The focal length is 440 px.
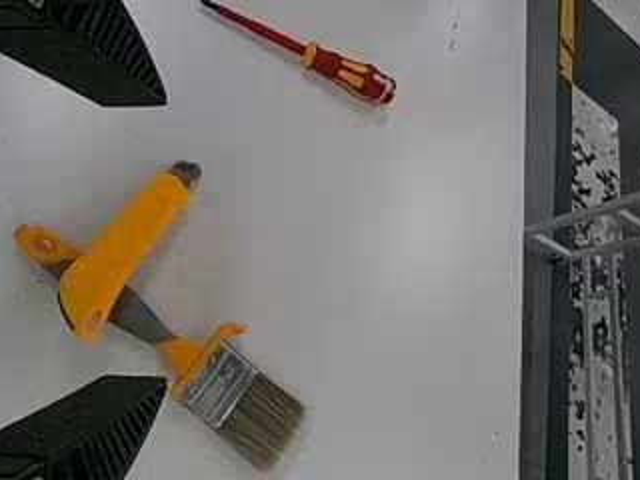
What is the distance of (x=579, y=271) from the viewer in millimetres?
1792

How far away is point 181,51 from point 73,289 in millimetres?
223

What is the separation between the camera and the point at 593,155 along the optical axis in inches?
84.51

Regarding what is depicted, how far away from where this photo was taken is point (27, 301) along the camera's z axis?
0.272 metres

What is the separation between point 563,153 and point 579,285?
2.155ft

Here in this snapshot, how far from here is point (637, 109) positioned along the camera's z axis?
2.544 m

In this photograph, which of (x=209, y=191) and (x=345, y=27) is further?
(x=345, y=27)

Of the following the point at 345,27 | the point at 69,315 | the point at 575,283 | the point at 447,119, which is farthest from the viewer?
the point at 575,283

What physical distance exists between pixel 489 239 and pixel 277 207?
10.21 inches

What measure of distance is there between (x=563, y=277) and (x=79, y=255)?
1882 millimetres

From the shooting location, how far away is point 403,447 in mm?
370

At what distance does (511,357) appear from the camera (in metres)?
0.460

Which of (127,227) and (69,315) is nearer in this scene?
(69,315)

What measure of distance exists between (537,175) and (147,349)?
1936mm

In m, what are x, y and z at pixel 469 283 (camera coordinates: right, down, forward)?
(0.158, 0.046, 0.457)

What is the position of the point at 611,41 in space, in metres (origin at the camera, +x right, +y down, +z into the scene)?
(1.801, -1.233, 2.613)

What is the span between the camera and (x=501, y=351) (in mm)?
455

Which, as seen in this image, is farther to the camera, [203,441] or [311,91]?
[311,91]

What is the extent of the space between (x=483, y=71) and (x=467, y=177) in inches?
6.81

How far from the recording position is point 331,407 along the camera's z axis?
1.144 feet

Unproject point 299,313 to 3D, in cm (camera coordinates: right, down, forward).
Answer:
(-1.7, 6.0, 35.6)

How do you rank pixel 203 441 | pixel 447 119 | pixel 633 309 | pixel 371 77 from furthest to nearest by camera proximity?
pixel 633 309, pixel 447 119, pixel 371 77, pixel 203 441

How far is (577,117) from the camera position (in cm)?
217.2
